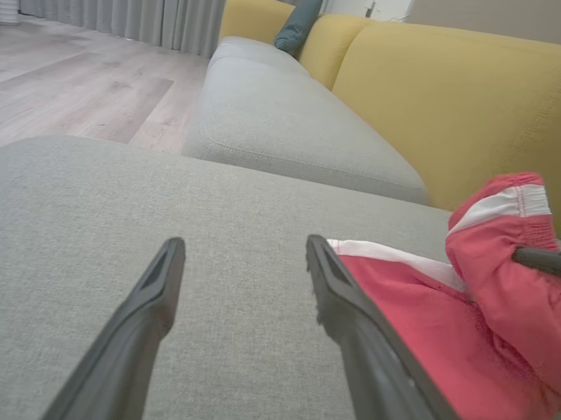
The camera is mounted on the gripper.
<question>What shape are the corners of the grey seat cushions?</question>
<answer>The corners of the grey seat cushions are rounded.</answer>
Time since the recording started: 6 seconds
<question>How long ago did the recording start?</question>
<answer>The recording started 6 seconds ago.</answer>
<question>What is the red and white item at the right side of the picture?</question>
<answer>A piece of fabric, likely clothing</answer>
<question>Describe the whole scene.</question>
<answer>A grey and yellow sofa fills most of the view, with a red and white piece of fabric lying on the seat at the right. Two dark gripper fingers reach in from the bottom, and a pale wood-look floor and grey curtains can be seen in the background.</answer>
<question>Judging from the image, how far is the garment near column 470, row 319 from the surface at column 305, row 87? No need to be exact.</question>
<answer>~112 centimeters.</answer>
